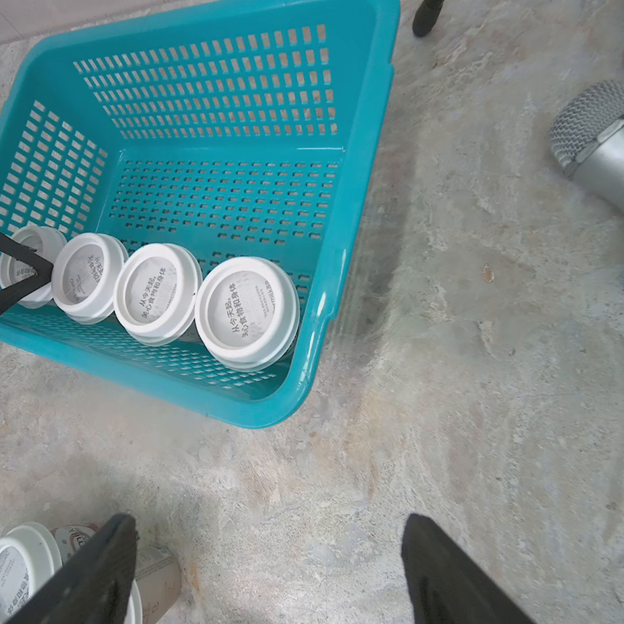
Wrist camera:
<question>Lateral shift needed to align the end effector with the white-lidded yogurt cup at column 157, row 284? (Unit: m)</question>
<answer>left: 0.089 metres</answer>
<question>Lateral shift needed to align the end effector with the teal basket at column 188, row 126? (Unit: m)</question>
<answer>left: 0.085 metres</answer>
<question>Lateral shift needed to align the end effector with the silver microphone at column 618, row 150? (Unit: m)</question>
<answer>right: 0.202 metres</answer>
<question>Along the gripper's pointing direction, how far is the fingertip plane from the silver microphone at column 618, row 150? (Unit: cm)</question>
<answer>16.5 centimetres</answer>
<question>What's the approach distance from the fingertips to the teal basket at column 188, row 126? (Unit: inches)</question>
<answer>13.3 inches</answer>
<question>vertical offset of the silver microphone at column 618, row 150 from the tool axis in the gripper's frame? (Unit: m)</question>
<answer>up: 0.084 metres</answer>
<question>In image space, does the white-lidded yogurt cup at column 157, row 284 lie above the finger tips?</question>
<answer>yes</answer>
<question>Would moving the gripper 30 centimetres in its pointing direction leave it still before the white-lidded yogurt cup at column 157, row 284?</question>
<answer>no</answer>
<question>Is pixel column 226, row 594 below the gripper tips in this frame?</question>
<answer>yes</answer>
